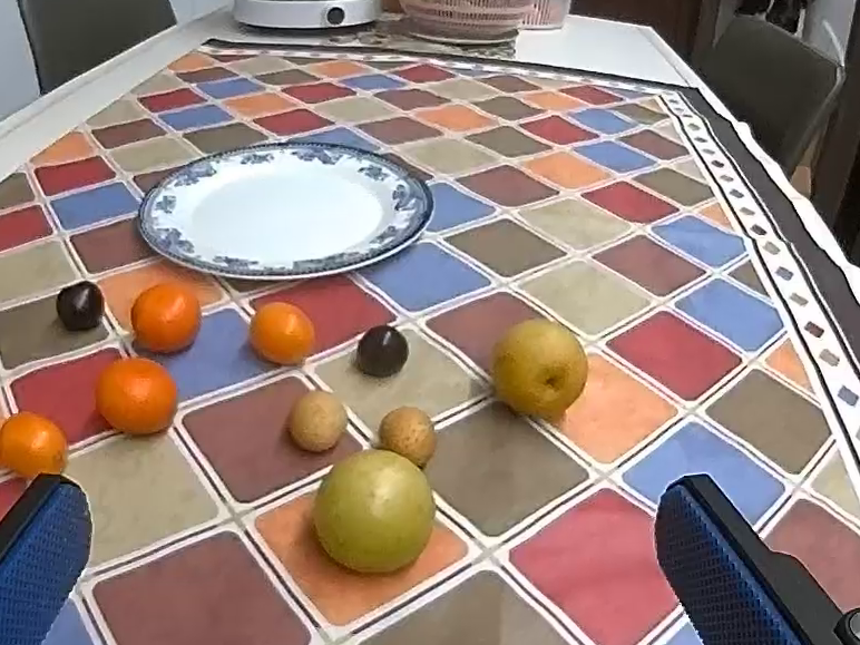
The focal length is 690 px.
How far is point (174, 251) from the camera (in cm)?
44.2
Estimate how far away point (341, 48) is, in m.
0.96
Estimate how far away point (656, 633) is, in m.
0.23
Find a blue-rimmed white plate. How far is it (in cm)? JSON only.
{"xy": [292, 208], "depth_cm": 51.6}
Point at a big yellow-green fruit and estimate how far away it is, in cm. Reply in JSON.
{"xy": [372, 506], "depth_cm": 24.6}
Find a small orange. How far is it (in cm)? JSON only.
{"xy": [137, 394], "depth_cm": 30.3}
